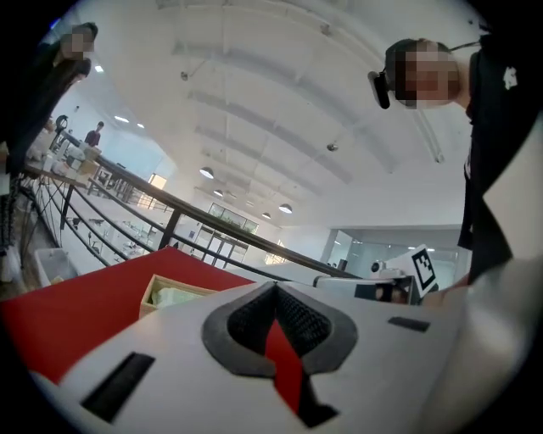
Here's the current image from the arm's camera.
The depth of the spot at pixel (209, 275) is 0.59m.
Measured from the camera, the spot at pixel (321, 106) is 1.93m away.
The spot at pixel (335, 192) has a depth from the camera of 4.23m.
Of the two, the spot at pixel (305, 169) and the spot at pixel (245, 165), the one nearest the camera is the spot at pixel (305, 169).
